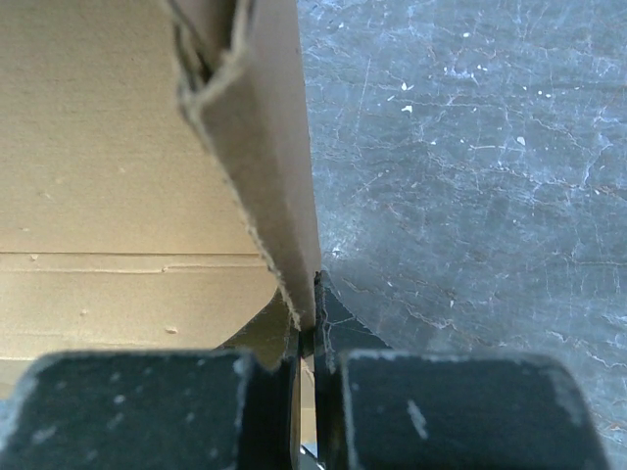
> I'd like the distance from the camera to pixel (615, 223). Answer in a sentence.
Pixel (615, 223) lies at roughly 31.1 centimeters from the camera.
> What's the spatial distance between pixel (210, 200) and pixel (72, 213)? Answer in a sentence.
The real-world distance between pixel (210, 200) and pixel (72, 213) is approximately 6.9 centimeters.
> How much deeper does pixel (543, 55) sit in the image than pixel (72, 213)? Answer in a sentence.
The distance from the camera to pixel (543, 55) exceeds that to pixel (72, 213) by 17.0 centimeters.
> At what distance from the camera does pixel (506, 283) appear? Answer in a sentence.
The distance between the camera and pixel (506, 283) comes out to 33.6 centimeters.
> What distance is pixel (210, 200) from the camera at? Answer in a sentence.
In this image, the depth of pixel (210, 200) is roughly 16.6 centimeters.
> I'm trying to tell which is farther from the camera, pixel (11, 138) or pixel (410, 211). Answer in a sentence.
Comparing pixel (410, 211) and pixel (11, 138), the more distant object is pixel (410, 211).
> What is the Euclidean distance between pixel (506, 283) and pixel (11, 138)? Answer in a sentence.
Pixel (506, 283) and pixel (11, 138) are 35.2 centimeters apart.
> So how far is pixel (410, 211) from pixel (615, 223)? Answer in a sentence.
The direct distance between pixel (410, 211) and pixel (615, 223) works out to 16.6 centimeters.
